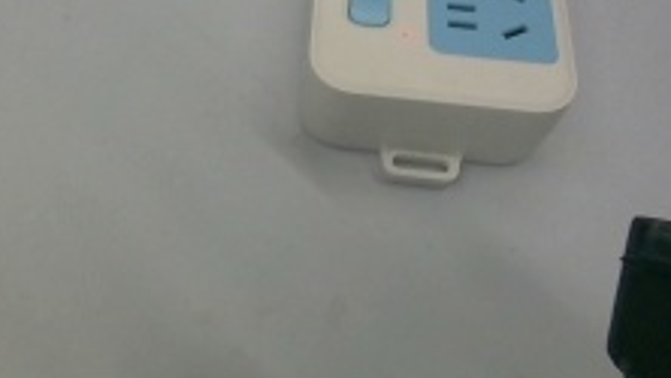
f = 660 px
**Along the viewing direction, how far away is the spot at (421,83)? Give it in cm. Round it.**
Somewhere near 18 cm.

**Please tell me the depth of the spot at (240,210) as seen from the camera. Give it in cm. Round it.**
It's about 18 cm away.

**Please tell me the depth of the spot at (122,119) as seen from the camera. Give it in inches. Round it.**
8 in.

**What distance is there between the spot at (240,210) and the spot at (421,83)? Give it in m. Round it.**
About 0.06 m apart.

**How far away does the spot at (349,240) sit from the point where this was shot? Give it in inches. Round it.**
Somewhere near 7 in.

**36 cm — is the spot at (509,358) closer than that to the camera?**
yes

